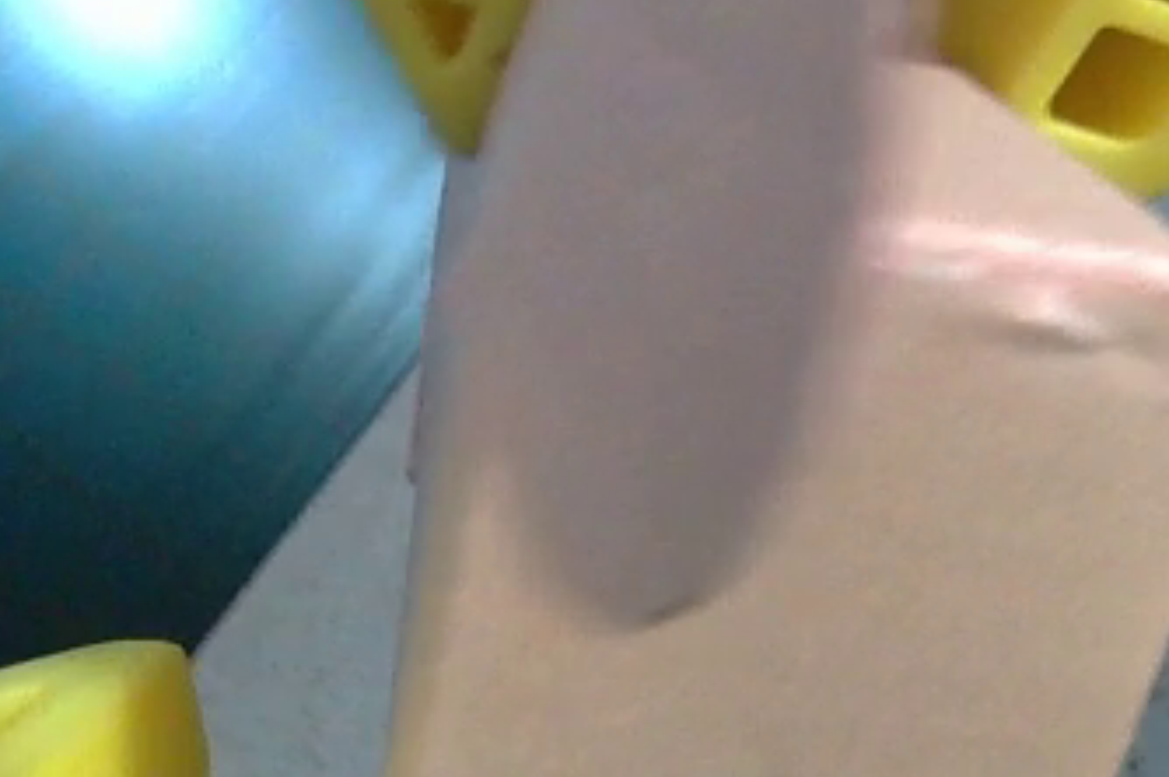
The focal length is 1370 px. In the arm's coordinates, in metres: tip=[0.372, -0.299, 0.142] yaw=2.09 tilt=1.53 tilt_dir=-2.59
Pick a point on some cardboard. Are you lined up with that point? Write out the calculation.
Cardboard: at (845, 414)
Going straight down, the gripper lands: below the image
Offset right in the image ≈ 0.026 m
Offset up in the image ≈ -0.010 m (measured parallel to the ground, though from here the point appears above the landing spot)
Image right, in the arm's axes = (cos(yaw), sin(yaw)) = (cos(2.09), sin(2.09)) = (-0.496, 0.868)
Image up, in the arm's axes = (-sin(yaw), cos(yaw)) = (-0.868, -0.496)
Move = offset right × image right + offset up × image up = 0.026 × (-0.496, 0.868) + (-0.010) × (-0.868, -0.496) = (-0.004, 0.028) m
Target = tip + move = (0.372, -0.299) + (-0.004, 0.028) = (0.368, -0.271) m
Distance to move = √((-0.004)² + 0.028²) = 0.028 m
Lined up (within 0.02 m)? 0.028 ≥ 0.02, so no
